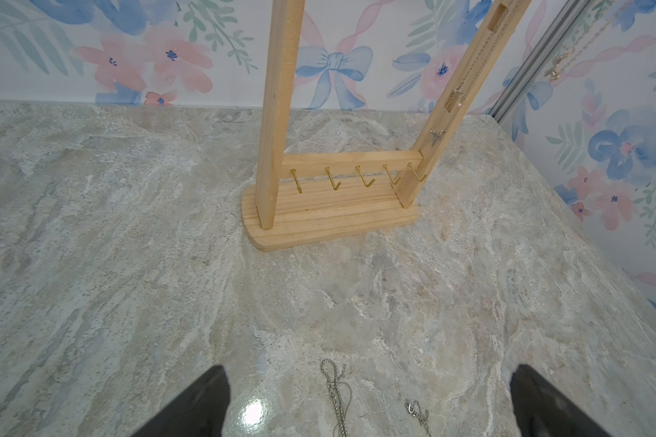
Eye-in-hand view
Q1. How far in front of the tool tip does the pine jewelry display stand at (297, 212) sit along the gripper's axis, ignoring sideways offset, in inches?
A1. 10.8

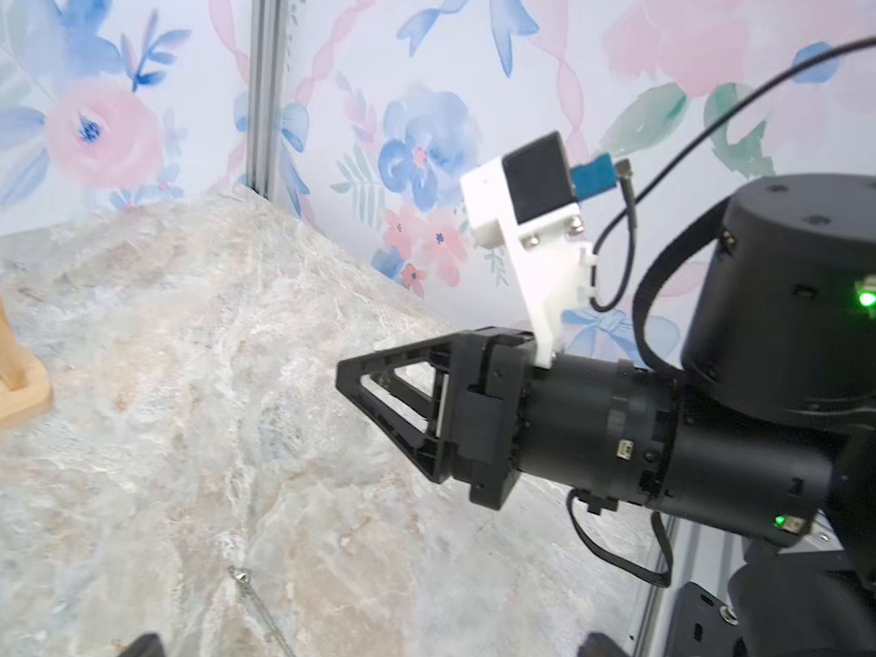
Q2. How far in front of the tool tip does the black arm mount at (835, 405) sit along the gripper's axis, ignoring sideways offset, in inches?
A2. 2.7

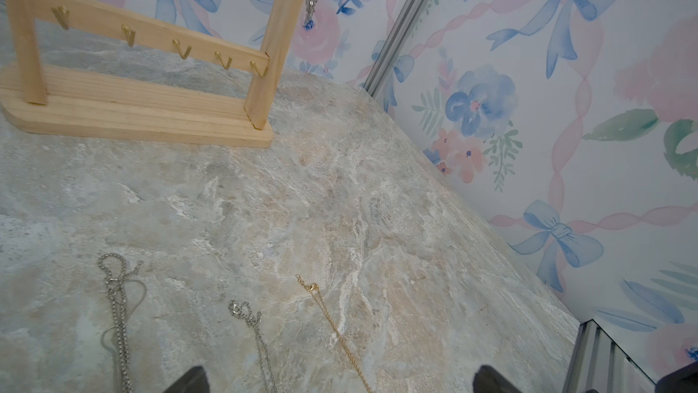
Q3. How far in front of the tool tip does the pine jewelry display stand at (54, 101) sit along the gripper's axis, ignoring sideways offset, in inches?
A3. 8.2

